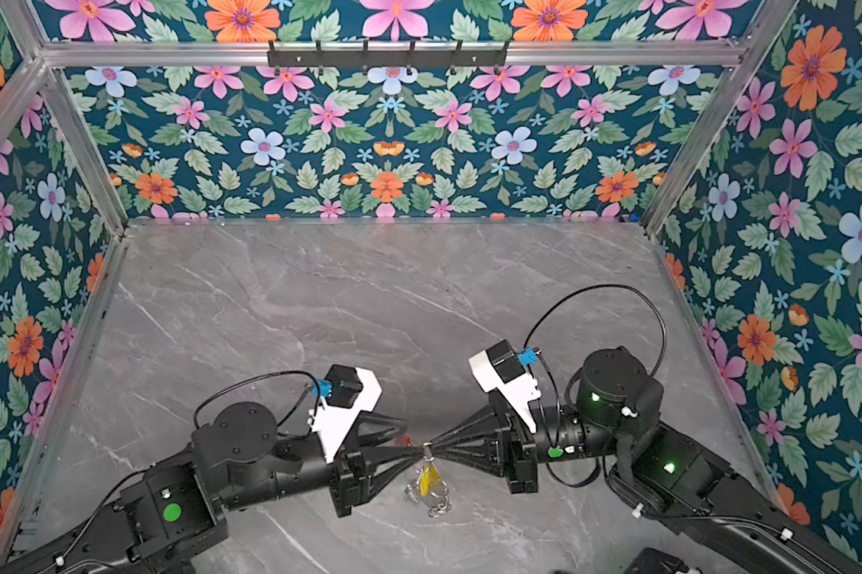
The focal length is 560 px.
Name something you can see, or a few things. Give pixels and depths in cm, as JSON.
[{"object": "black hook rail", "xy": [319, 59], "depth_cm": 93.7}]
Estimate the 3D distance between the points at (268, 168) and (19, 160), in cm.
44.2
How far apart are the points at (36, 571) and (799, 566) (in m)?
0.626
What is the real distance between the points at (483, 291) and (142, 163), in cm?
74.3
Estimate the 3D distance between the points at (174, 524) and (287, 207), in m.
0.826
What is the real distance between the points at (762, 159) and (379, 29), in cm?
67.9
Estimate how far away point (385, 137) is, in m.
1.111
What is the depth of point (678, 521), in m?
0.525
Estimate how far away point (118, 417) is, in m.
0.952
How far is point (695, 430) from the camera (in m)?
0.936
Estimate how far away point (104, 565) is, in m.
0.470
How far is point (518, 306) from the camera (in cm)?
108.0
